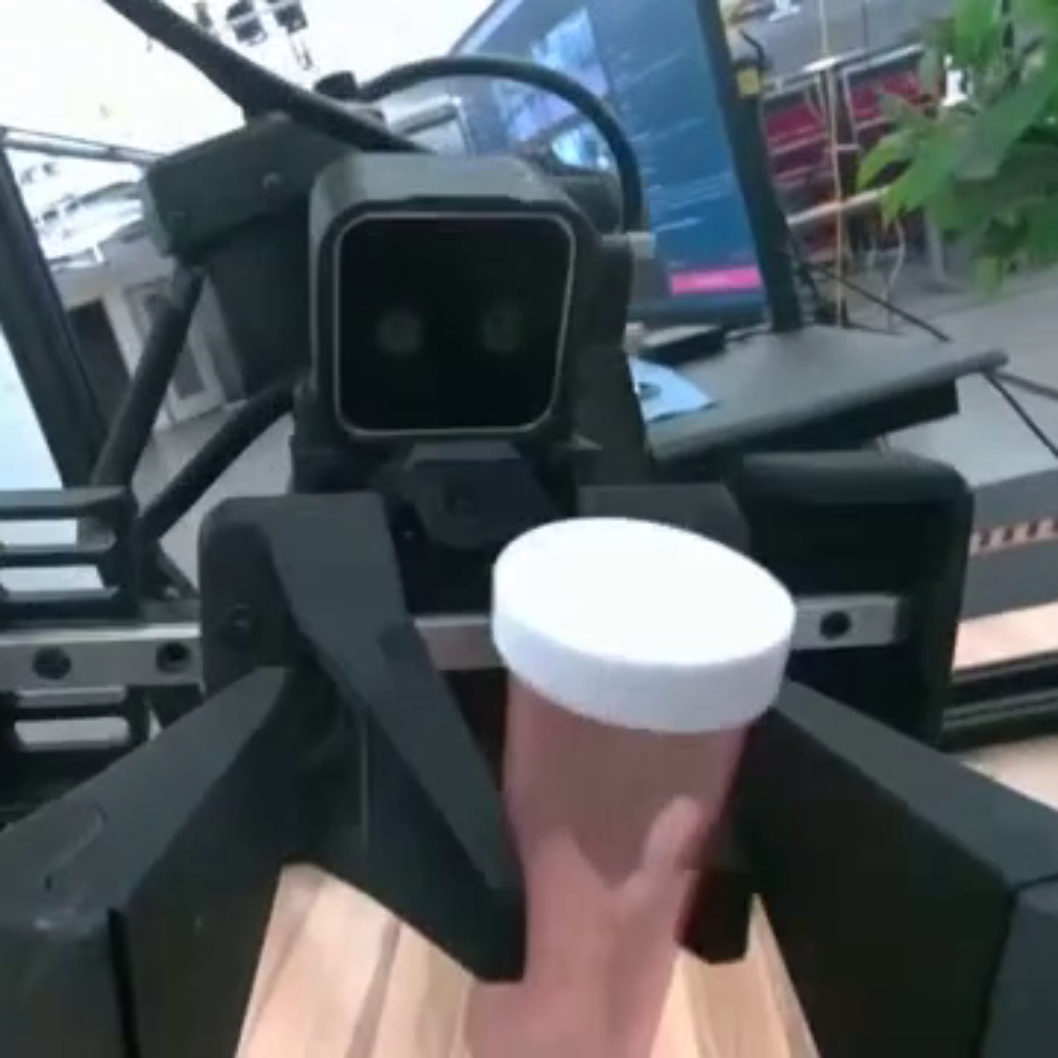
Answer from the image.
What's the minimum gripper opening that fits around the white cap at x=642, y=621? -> 0.025m
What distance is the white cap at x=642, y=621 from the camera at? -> 0.080m
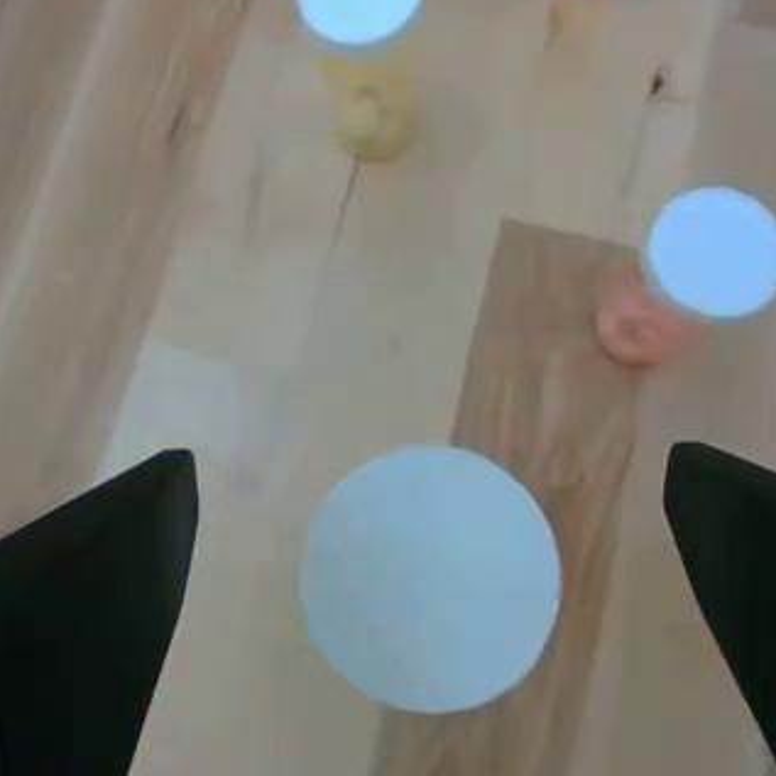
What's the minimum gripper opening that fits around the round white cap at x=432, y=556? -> 0.045m
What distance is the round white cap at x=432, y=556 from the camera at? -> 0.138m
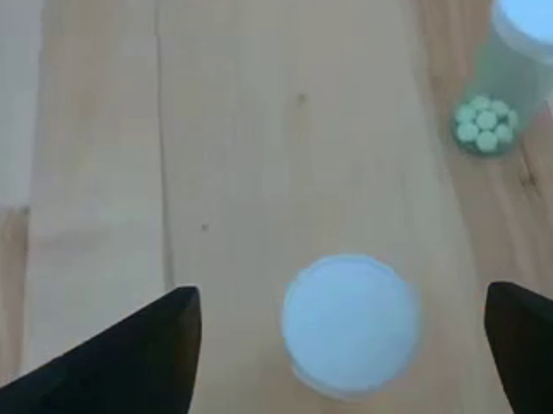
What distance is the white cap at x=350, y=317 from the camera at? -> 0.106m
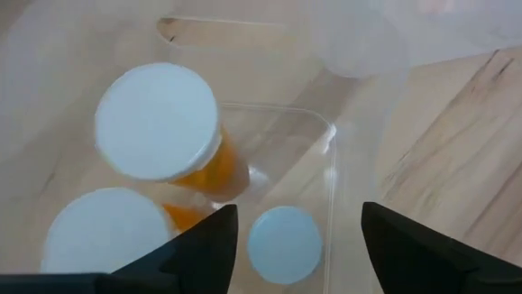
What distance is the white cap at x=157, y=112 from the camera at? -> 0.106m
